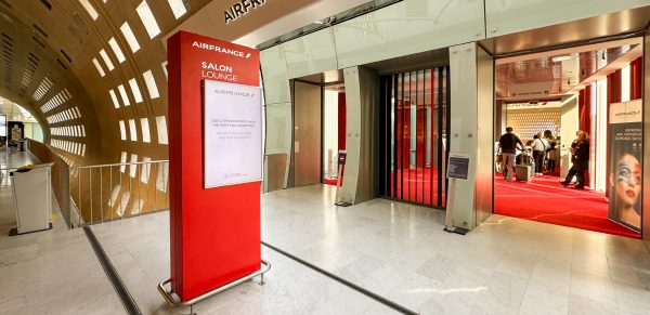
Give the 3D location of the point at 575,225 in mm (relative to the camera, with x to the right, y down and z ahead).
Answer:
(3925, 1068, 4648)

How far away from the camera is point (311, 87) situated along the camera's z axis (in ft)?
26.1

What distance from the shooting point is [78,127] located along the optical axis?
1133 inches

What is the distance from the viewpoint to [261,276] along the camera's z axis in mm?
2834

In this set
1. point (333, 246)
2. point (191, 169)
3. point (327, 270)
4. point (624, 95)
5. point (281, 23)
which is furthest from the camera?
point (624, 95)

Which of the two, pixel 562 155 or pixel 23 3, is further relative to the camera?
pixel 23 3

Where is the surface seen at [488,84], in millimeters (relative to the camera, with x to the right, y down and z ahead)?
(2637, -1174, 4805)

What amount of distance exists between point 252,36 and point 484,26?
145 inches

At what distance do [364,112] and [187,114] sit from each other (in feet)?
14.0

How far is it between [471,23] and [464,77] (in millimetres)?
748

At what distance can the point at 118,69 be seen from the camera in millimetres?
14336

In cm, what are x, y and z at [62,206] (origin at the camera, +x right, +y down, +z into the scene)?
(-434, 81, 491)

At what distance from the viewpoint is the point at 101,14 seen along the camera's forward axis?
11.0 metres

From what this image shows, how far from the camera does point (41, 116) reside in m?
40.7

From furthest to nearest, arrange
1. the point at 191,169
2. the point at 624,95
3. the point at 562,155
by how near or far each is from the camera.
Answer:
the point at 562,155 > the point at 624,95 > the point at 191,169

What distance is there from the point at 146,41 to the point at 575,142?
14.1 meters

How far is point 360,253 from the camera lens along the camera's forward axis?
3.58 m

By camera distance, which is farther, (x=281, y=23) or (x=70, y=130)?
(x=70, y=130)

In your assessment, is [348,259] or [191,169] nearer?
[191,169]

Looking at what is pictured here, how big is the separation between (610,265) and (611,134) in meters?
2.79

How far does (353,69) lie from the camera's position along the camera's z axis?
5930 millimetres

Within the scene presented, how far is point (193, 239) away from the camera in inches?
95.3

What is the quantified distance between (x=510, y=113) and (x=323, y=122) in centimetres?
1354
